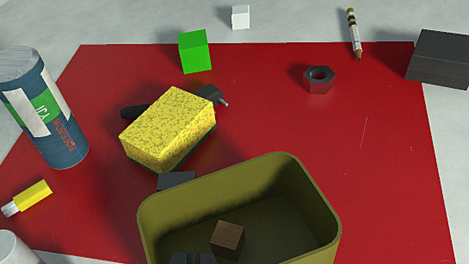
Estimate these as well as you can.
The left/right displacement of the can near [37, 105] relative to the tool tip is 15.3 cm to the left.
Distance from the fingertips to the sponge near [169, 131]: 26.2 cm.
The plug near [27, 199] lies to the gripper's left.
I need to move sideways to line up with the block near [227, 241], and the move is 2.7 cm to the right.
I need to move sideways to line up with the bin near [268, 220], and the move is 6.8 cm to the right.
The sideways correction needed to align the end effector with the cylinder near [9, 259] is 14.7 cm to the left.
